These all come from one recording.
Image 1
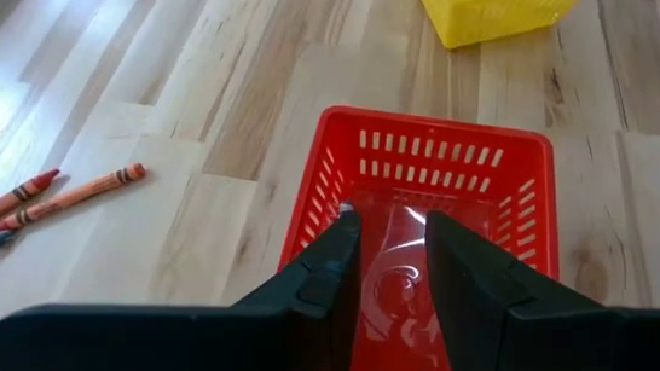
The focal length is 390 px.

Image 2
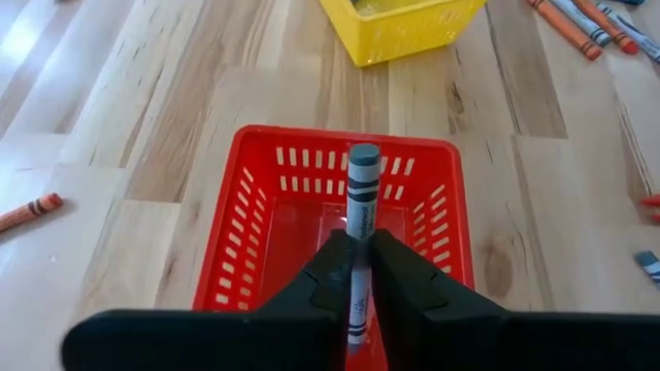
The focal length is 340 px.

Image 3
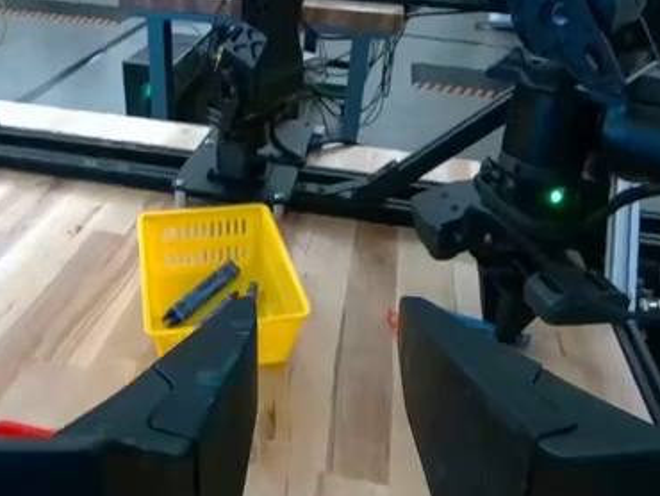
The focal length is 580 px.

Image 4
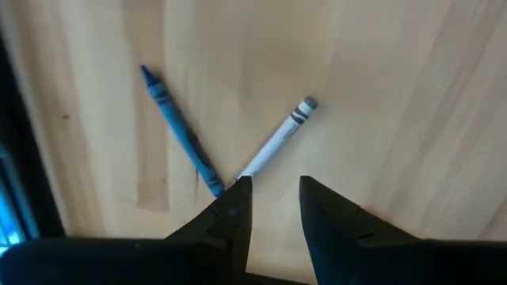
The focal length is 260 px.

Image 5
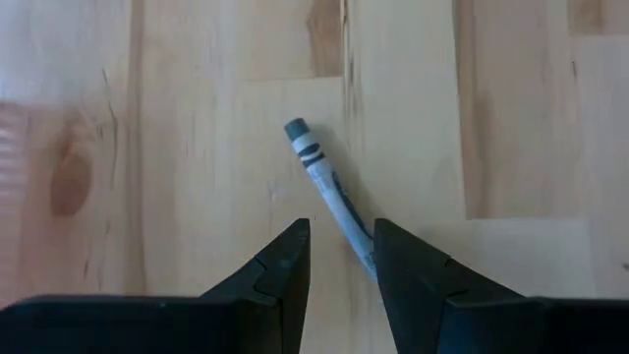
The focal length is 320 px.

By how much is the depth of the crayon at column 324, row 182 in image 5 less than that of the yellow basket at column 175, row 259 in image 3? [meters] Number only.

0.402

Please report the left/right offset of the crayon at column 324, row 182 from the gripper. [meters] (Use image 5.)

left: 0.007

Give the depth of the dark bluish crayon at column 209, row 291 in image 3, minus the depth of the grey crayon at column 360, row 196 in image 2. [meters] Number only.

0.392

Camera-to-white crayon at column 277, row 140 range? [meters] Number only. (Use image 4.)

0.151

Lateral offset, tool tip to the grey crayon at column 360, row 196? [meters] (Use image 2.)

left: 0.002

